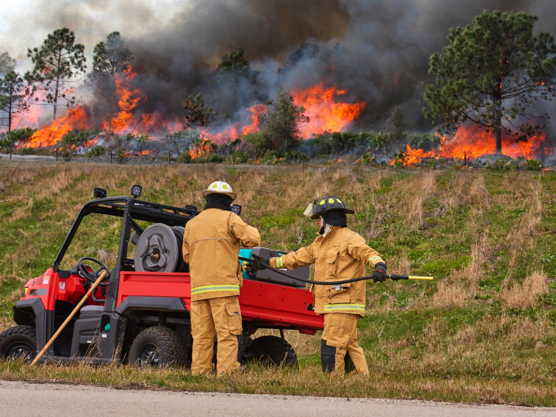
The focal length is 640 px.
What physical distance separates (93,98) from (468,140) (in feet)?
121

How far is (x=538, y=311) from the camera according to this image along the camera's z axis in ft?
33.7

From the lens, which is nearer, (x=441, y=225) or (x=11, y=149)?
(x=441, y=225)

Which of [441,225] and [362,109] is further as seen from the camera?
[362,109]

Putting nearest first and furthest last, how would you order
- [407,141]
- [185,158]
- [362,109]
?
1. [185,158]
2. [407,141]
3. [362,109]

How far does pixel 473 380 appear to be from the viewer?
6560 millimetres

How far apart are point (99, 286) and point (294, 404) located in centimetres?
436

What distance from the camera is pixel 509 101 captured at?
36.5 meters

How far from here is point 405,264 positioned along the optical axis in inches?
515

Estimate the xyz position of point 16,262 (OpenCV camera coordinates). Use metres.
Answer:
(-6.61, 1.38, 16.32)

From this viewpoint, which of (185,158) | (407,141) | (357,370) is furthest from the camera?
(407,141)

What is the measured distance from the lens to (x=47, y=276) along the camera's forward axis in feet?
25.4

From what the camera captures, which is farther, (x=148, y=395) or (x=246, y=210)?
(x=246, y=210)

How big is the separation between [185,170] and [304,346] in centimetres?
1328

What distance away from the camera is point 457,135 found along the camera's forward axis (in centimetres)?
3865

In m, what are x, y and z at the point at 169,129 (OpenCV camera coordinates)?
(-9.07, -6.64, 53.91)

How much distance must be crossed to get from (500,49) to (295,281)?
102 feet

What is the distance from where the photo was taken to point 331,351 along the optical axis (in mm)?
6299

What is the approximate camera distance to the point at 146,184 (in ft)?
68.6

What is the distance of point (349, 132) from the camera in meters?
43.0

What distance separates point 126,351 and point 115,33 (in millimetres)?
59620

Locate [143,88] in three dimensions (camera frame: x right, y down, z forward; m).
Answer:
(-12.51, -11.18, 59.82)

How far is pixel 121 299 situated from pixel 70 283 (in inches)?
55.1
